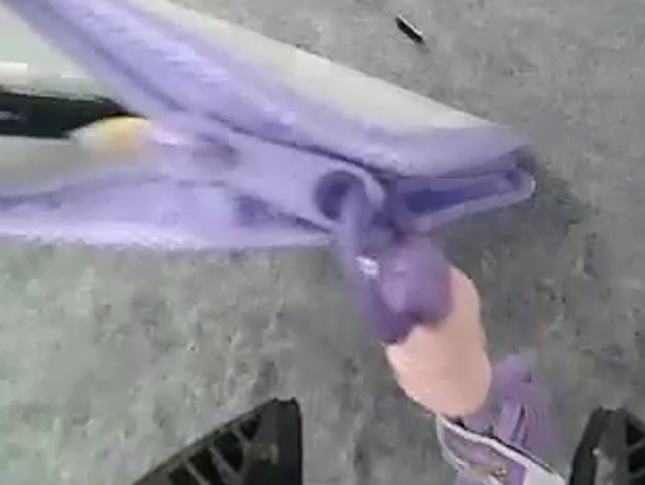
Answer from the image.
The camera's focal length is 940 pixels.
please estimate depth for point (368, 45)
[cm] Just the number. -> 34.3
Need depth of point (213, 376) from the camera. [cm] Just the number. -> 30.7
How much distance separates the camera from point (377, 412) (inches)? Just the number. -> 11.3
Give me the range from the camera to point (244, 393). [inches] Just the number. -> 11.9
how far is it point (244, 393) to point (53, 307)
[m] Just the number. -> 0.079
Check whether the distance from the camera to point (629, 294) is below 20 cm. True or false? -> False.
